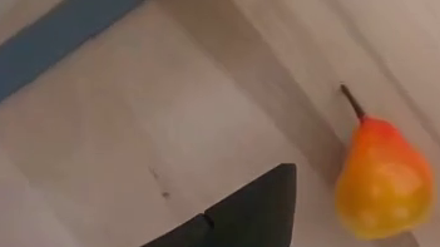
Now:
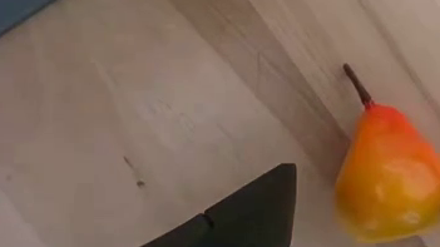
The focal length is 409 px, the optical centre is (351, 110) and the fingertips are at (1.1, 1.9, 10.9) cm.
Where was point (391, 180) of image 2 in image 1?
[384, 183]
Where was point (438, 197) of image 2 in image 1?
[423, 194]
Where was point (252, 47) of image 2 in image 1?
[260, 71]
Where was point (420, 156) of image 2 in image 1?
[409, 161]
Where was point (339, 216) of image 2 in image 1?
[340, 216]
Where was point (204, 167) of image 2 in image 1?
[221, 177]
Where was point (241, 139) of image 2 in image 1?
[252, 152]
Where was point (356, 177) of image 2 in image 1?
[354, 181]
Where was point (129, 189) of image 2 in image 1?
[155, 199]
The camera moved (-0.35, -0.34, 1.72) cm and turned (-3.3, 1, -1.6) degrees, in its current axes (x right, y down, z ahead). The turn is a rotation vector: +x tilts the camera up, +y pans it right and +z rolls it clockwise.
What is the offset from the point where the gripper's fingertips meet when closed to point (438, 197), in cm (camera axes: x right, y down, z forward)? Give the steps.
In image 1: (423, 194)
Lens distortion: small
Corrected for the turn = (423, 194) rotated by (3.3, -1, 1.6) degrees = (413, 171)
Shift in y = 171 - 197 = -26 px
Pixels from centre = 171 - 110 = 61 px
Depth = (focal length × move down - pixels from centre × move ahead) / shift = (409 × (-0.34) - 61 × 1.72) / (-26) = (-139.06 - 104.92) / (-26) = -243.98 / (-26) = 9.4 cm
Right of the camera = (x - centre x) × depth / focal length = (438 - 351) × 9.4 / 409 = 2.0 cm
Down from the camera = (y - centre y) × depth / focal length = (197 - 110) × 9.4 / 409 = 2.0 cm
Offset = (right, down, depth) - fingertips = (2.0, 2.0, 9.4) - (1.1, 1.9, 10.9) = (0.9, 0.1, -1.5) cm
Is that point where the fingertips would close? yes
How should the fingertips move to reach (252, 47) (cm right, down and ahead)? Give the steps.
In image 1: (260, 71)
Lens distortion: small
Corrected for the turn = (260, 71) rotated by (3.3, -1, 1.6) degrees = (253, 44)
Shift in y = 44 - 47 = -3 px, too small to triangulate
Estimated depth ≈ 12.2 cm
Right of the camera = (x - centre x) × depth / focal length = (252 - 351) × 12.2 / 409 = -3.0 cm
Down from the camera = (y - centre y) × depth / focal length = (47 - 110) × 12.2 / 409 = -1.9 cm
Offset = (right, down, depth) - fingertips = (-3.0, -1.9, 12.2) - (1.1, 1.9, 10.9) = (-4.1, -3.8, 1.3) cm
Is that point where the fingertips would close? no
